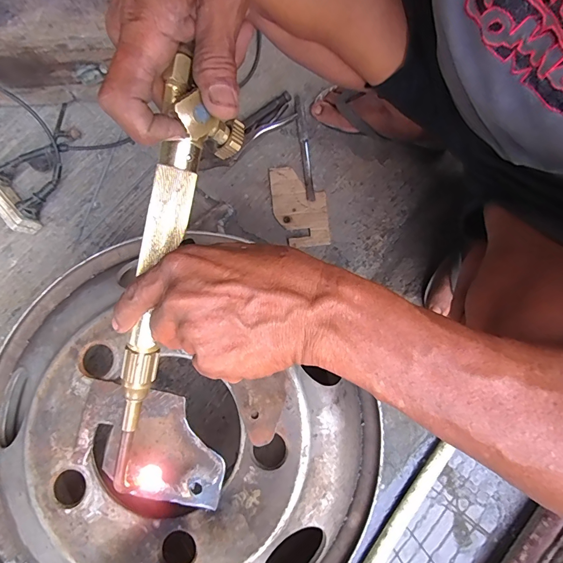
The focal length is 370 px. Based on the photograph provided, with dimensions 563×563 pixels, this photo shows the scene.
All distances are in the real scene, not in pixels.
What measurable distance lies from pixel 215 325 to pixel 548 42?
0.25 m

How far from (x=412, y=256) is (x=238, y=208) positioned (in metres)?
0.30

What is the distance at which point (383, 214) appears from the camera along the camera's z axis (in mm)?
645

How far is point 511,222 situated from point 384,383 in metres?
0.23

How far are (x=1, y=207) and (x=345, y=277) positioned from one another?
0.62 meters

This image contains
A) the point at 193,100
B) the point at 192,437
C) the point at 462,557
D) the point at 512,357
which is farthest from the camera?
the point at 462,557

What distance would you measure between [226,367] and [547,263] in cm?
24.2

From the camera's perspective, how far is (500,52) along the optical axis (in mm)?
255

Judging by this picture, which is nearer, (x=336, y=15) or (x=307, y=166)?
(x=336, y=15)

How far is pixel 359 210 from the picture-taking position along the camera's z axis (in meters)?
0.65

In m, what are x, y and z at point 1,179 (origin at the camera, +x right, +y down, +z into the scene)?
(-0.462, -0.168, 0.618)

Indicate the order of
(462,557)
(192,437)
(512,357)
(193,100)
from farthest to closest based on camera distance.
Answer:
(462,557) → (192,437) → (193,100) → (512,357)

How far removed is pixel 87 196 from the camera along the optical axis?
0.65 meters

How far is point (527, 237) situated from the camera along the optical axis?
30.9 cm

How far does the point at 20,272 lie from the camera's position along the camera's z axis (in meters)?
0.62

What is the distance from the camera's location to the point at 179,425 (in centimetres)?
36.3

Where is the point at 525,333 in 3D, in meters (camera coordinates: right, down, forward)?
(0.154, 0.033, 0.236)

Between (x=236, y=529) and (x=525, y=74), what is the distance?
432 millimetres

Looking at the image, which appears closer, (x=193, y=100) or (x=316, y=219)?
(x=193, y=100)

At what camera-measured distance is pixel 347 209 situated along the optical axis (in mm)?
650

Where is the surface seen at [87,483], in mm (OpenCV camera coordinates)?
(-187, 195, 361)

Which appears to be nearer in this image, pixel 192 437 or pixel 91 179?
pixel 192 437

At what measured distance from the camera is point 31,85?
2.063 ft
